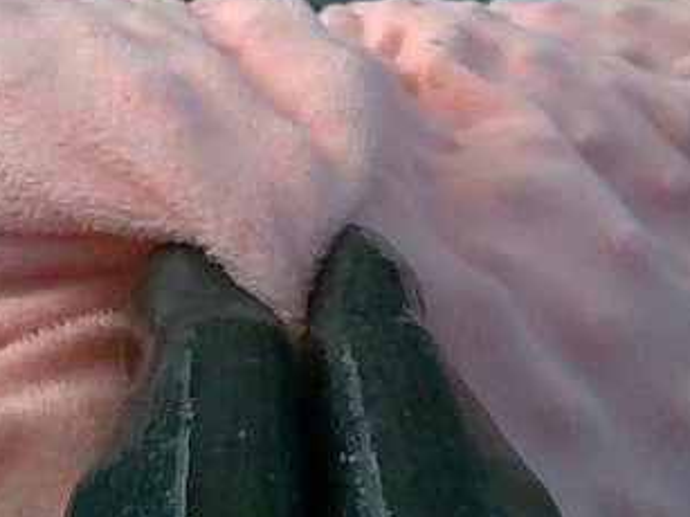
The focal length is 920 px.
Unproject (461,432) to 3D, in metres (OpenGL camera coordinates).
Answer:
(0.008, -0.012, -0.067)

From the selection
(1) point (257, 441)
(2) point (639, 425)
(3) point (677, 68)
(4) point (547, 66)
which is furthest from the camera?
(3) point (677, 68)

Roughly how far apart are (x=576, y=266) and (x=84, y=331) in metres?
0.074

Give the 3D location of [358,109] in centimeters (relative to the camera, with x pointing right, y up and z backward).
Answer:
(0.1, 2.0, -12.2)

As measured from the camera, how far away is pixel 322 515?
65 mm

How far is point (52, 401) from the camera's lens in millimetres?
95

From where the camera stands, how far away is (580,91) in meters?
0.179

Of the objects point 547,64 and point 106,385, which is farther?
point 547,64

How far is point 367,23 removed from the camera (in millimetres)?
193

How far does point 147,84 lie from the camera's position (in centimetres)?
11.0

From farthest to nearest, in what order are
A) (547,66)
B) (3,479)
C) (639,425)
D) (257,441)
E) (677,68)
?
1. (677,68)
2. (547,66)
3. (639,425)
4. (3,479)
5. (257,441)

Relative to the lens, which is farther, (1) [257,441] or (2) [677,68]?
(2) [677,68]

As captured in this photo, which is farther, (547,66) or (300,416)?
(547,66)

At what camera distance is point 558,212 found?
144 millimetres

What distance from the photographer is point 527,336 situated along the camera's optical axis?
125 mm

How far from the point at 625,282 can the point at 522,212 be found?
18 millimetres

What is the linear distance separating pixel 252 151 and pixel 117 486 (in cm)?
5.1

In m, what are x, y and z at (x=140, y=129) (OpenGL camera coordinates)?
(-0.024, 0.015, -0.104)

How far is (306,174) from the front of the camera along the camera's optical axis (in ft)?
0.337

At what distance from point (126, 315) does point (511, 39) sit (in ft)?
0.394

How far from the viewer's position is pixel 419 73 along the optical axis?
174 millimetres
